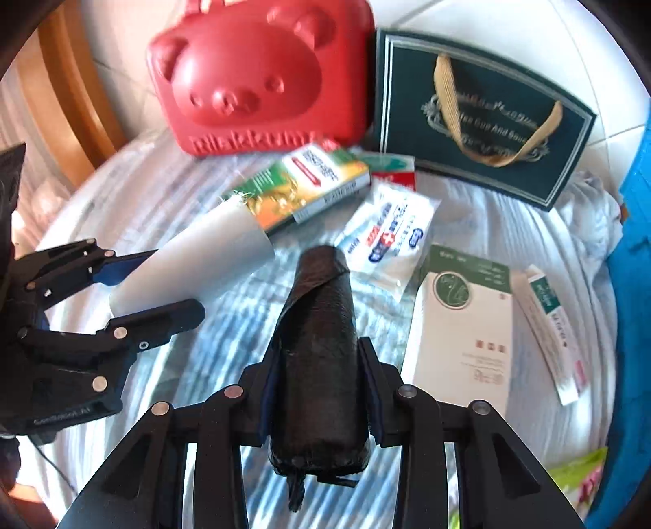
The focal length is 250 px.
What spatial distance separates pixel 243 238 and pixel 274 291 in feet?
0.307

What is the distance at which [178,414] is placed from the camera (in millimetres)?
66

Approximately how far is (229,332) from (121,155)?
2.086 feet

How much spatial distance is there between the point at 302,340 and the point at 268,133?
10.96 inches

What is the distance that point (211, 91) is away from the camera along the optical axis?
0.211 m

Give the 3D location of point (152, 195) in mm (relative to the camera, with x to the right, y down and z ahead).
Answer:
(-262, -129, 315)

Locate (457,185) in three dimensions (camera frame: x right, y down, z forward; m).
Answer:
(0.173, -0.116, 0.268)

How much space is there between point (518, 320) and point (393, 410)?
191mm

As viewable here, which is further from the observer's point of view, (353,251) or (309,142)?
(309,142)

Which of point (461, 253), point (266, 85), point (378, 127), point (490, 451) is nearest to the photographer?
point (490, 451)

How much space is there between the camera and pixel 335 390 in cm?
8.3

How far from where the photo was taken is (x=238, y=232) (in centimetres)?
12.2

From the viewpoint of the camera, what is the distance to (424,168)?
0.913 ft

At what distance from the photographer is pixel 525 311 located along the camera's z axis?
0.179 metres

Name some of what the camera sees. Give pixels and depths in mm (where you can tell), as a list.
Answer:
- slim tube box (549, 326)
- black roll (317, 346): 95 mm
- wipes packet (386, 236): 221 mm

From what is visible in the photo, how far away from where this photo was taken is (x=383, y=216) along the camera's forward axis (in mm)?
228

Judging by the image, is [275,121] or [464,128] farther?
[275,121]

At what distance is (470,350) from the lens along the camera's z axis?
137 mm
